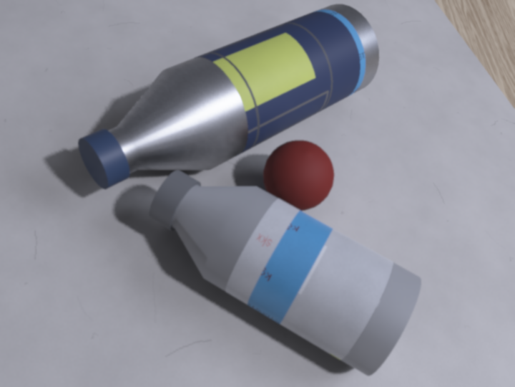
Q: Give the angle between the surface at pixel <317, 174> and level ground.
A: 37 degrees
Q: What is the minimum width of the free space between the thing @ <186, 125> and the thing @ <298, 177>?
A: 1 centimetre
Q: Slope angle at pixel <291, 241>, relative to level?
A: 11 degrees
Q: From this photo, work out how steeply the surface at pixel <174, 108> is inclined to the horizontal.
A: 29 degrees
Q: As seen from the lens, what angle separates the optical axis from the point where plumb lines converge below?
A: 38 degrees
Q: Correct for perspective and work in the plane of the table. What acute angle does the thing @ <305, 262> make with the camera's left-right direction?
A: 28 degrees
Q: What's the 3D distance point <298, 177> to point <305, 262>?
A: 7 centimetres
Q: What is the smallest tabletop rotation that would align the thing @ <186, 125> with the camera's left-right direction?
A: 41 degrees
